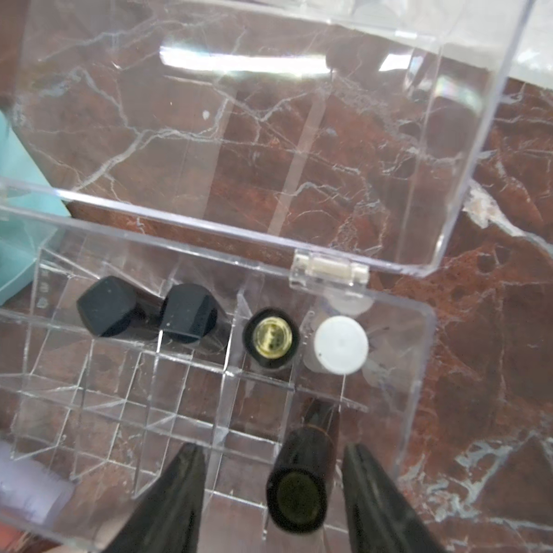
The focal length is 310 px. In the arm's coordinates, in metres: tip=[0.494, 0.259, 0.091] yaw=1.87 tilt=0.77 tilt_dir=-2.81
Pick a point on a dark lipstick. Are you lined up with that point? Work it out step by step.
Dark lipstick: pixel (297, 488)
Going straight down, the gripper lands at: (273, 454)
Error right in the image ≈ 0.008 m
Error up in the image ≈ -0.008 m
Image right, in the arm's axes = (cos(yaw), sin(yaw)) = (cos(1.87), sin(1.87)) = (-0.295, 0.956)
Image up, in the arm's axes = (-sin(yaw), cos(yaw)) = (-0.956, -0.295)
Move = error right * image right + error up * image up = 0.008 * (-0.295, 0.956) + (-0.008) * (-0.956, -0.295) = (0.005, 0.010) m
Goal = tip + move = (0.494, 0.259) + (0.005, 0.010) = (0.499, 0.269) m
Distance to move = sqrt(0.005^2 + 0.010^2) = 0.011 m
Lined up (within 0.02 m)? 0.011 < 0.02, so yes
